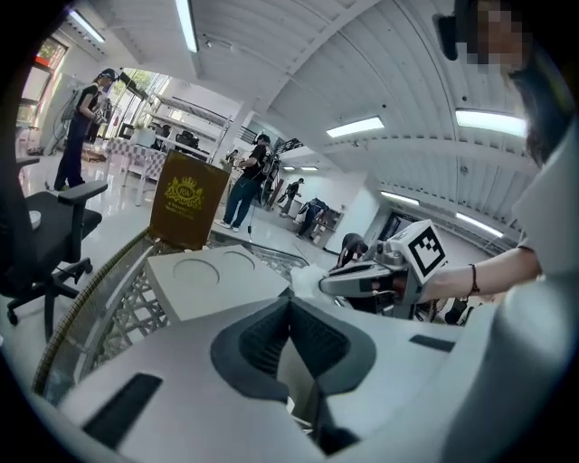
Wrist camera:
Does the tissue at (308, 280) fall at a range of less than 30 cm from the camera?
yep
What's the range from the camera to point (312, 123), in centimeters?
281.1 cm
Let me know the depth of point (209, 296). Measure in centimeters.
17.7 cm
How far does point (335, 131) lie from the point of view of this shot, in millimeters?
2131 mm
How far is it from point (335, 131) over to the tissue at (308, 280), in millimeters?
2843 mm
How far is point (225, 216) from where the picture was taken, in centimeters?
218.6 cm
